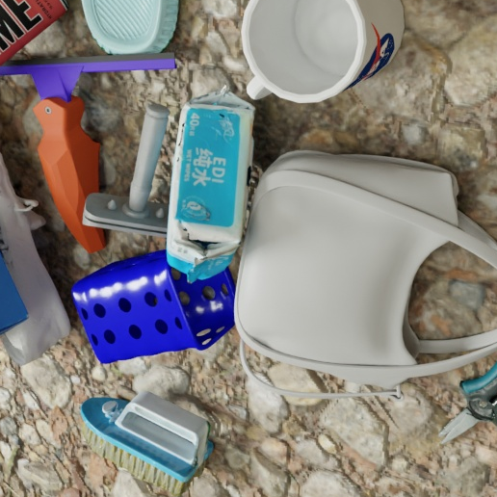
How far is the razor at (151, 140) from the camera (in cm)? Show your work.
Edge pixels: (149, 102), (147, 235)
Physical size across the view ≈ 11.2 cm
Size in pixels = √((149 - 147)² + (235 - 102)²) = 133 px
Focal length ≈ 880 px
Depth = focal length · physical size / size in pixels = 880 · 11.2 / 133 = 74.1 cm
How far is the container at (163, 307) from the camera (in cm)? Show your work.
Edge pixels: (77, 313), (234, 291)
Physical size across the view ≈ 14.1 cm
Size in pixels = √((234 - 77)² + (313 - 291)²) = 159 px
Depth = focal length · physical size / size in pixels = 880 · 14.1 / 159 = 78.0 cm
